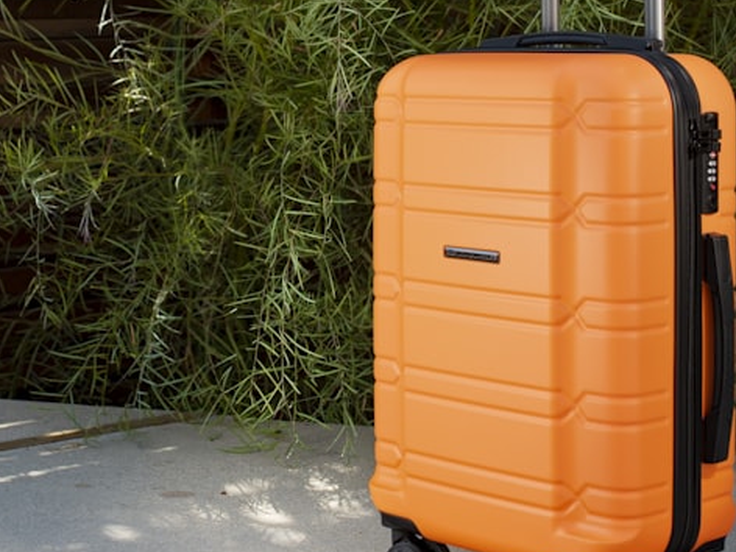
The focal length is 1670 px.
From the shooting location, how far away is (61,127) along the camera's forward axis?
12.7 feet

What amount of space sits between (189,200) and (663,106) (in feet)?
4.70

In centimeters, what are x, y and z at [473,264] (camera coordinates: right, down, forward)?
(15, -2, 243)

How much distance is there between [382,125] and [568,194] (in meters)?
0.39

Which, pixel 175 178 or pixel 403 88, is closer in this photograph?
pixel 403 88

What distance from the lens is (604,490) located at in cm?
233

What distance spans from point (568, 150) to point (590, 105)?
0.07 meters

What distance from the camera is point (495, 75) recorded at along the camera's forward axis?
92.4 inches

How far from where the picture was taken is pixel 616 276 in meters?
2.28

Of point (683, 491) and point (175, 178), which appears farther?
point (175, 178)

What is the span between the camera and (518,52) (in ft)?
7.90

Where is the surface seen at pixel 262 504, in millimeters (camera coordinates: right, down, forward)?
(-195, 422, 3101)

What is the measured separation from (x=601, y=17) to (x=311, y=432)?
44.9 inches

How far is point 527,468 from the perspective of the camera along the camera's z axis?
2.39 meters

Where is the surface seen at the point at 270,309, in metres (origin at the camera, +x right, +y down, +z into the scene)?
(-0.20, 0.07, 3.39)

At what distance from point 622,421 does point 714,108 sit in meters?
0.46

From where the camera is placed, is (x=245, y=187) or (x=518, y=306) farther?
(x=245, y=187)

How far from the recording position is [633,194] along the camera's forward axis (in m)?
2.26

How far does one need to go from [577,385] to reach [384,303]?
396 mm

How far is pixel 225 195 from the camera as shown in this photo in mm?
3461

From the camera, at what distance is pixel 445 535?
2.53 m

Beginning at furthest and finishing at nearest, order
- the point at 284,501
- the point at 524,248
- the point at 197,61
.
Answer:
1. the point at 197,61
2. the point at 284,501
3. the point at 524,248

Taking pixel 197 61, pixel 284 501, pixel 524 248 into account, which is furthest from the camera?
pixel 197 61
